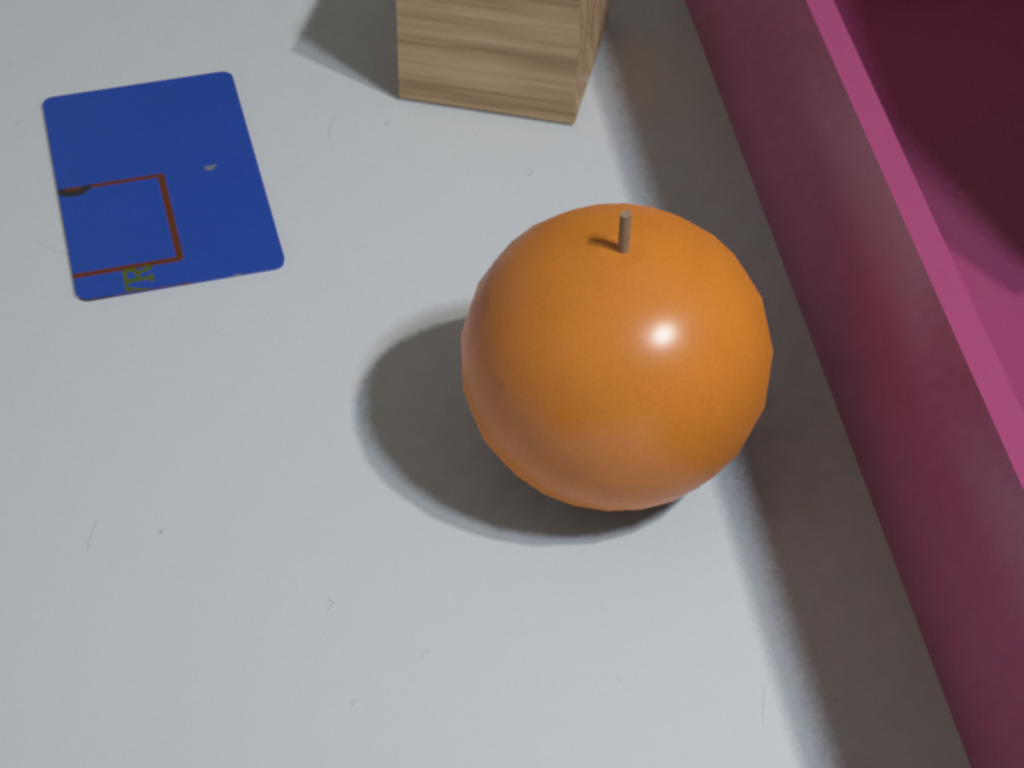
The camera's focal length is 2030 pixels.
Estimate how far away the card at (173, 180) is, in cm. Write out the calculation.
Actual span: about 5.4 cm
Endpoints: (59, 201), (258, 166)
Apparent span = sqrt((258 - 59)^2 + (201 - 166)^2) = 202 px
Depth = focal length * actual span / apparent span = 2030 * 5.4 / 202 = 54.3 cm
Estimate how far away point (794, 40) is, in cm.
49.6
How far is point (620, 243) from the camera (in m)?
0.433
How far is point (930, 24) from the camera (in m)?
0.599
